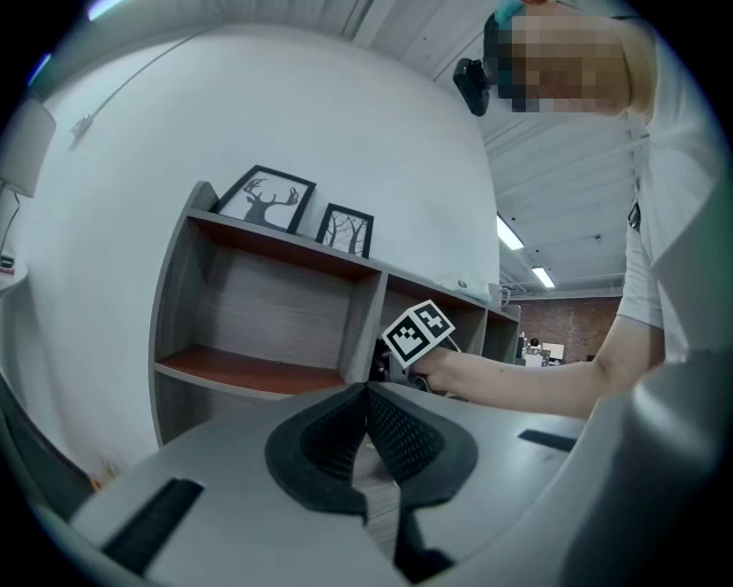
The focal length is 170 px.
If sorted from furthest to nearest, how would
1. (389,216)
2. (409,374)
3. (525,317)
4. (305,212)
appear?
(525,317) > (389,216) > (305,212) > (409,374)

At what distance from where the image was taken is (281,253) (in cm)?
27.5

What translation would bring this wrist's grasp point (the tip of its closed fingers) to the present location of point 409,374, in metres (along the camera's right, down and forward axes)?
(0.059, 0.070, 0.140)

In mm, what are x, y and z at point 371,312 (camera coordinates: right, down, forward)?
(8, 28, 275)

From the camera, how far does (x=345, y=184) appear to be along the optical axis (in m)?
0.396

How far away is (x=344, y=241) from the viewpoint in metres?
0.351

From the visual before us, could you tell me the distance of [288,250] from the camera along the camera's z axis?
0.253 meters

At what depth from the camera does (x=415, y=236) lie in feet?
1.536

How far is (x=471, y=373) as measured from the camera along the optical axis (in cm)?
21.4

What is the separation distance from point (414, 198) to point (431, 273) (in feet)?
0.777

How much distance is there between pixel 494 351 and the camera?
539 mm

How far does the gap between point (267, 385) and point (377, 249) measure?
36.1 centimetres

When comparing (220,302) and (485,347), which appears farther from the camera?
(485,347)

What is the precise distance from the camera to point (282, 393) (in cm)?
20.3

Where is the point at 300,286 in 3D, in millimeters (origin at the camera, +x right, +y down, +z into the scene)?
(-135, -18, 340)

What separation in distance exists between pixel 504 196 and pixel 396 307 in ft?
7.685

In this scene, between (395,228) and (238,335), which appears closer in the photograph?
(238,335)

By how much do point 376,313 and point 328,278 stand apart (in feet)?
0.493

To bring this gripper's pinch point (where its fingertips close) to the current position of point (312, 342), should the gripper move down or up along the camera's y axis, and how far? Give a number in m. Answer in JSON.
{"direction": "down", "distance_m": 0.046}

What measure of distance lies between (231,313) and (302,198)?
27.0 cm

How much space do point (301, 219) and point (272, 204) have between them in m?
0.078

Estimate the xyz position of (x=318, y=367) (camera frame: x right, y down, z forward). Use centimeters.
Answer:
(-10.2, 15.6, 34.7)

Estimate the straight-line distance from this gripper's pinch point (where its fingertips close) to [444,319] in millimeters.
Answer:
193

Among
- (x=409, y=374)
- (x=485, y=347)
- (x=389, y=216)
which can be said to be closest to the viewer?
(x=409, y=374)

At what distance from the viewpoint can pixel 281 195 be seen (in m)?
0.298

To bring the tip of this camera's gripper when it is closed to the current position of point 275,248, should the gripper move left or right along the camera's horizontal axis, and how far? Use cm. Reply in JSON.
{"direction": "left", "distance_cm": 15.2}

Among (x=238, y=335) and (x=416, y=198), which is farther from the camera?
(x=416, y=198)
